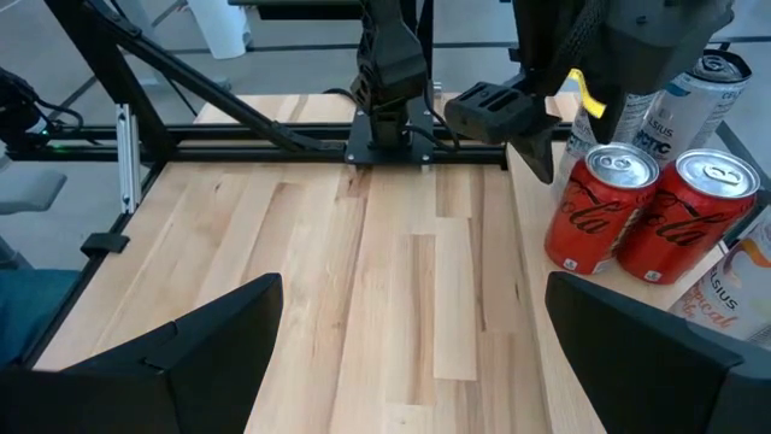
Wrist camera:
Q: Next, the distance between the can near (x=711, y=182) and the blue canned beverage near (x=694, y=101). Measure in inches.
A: 3.5 in
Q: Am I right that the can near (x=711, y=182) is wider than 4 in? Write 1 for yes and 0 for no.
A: 0
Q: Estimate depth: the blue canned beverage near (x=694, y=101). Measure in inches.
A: 13.2 in
